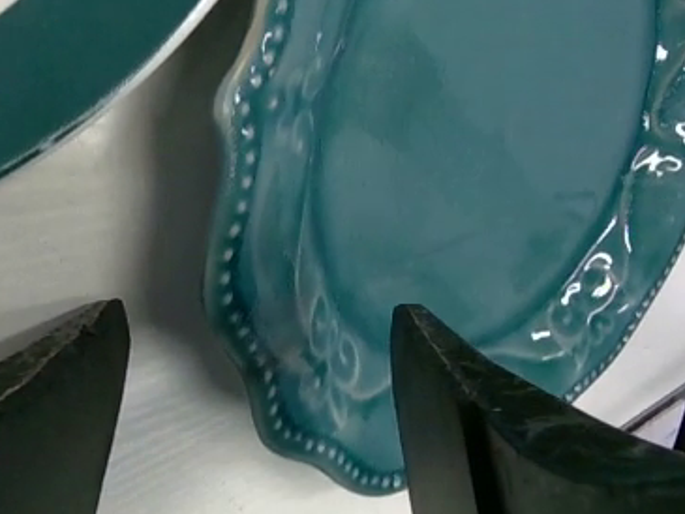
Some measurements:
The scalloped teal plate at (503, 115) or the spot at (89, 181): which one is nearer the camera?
spot at (89, 181)
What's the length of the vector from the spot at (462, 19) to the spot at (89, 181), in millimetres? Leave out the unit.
97
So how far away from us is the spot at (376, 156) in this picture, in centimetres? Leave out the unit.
17.4
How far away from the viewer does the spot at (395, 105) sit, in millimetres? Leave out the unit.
172
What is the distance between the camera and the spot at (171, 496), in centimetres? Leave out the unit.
17.8
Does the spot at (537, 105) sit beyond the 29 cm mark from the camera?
No
